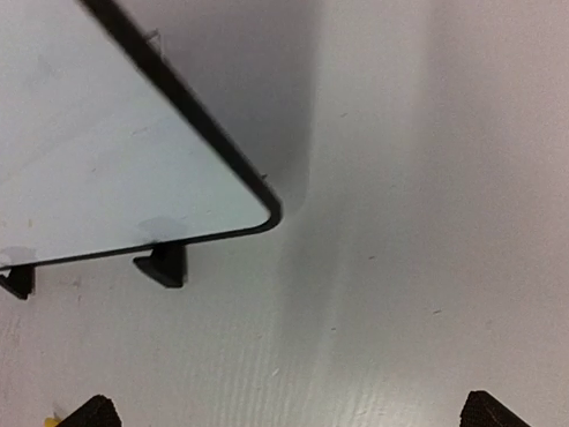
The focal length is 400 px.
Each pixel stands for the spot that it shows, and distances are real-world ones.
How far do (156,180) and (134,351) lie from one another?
13.8 centimetres

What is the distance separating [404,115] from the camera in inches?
7.71

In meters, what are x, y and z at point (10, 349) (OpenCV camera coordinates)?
(-0.245, 0.120, 0.283)

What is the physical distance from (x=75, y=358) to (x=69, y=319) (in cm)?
2.9

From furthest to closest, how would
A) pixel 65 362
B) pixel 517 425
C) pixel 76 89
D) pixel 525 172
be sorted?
1. pixel 65 362
2. pixel 525 172
3. pixel 76 89
4. pixel 517 425

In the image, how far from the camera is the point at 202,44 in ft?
0.816

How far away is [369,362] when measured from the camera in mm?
185

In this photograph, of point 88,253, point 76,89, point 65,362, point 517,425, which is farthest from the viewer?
point 65,362

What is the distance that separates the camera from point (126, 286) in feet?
0.792

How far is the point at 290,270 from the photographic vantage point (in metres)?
0.205

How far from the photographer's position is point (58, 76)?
0.098 metres

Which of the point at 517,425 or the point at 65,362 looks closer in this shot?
the point at 517,425

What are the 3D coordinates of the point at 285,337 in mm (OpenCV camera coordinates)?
(1, 65, 201)

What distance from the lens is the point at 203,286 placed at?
222mm

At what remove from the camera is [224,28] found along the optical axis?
245 mm

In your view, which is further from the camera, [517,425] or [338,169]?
[338,169]

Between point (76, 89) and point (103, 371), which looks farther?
point (103, 371)

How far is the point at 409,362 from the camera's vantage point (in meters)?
0.178

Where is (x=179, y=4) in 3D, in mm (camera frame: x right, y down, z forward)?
(-79, -157, 264)

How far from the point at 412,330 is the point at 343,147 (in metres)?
0.100

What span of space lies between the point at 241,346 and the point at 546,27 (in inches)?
9.81

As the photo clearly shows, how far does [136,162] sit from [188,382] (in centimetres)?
14.2

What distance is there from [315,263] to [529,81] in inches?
5.92
